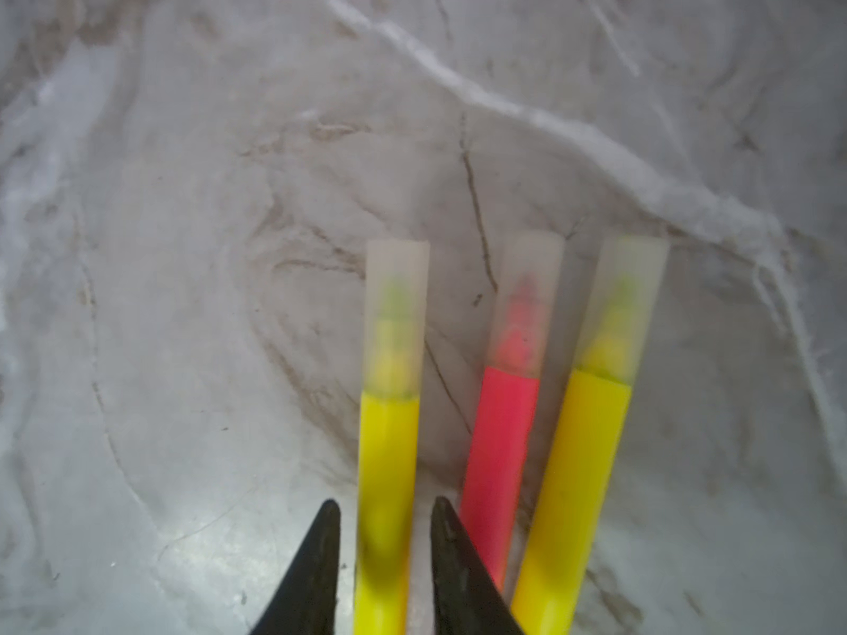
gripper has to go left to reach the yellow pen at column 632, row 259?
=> No
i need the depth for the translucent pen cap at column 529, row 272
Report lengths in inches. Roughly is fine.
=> 4 inches
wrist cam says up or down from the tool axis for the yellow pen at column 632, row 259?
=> Up
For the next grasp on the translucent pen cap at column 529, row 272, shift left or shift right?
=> Right
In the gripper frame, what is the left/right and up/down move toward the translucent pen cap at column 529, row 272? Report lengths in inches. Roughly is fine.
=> Right: 2 inches, up: 2 inches
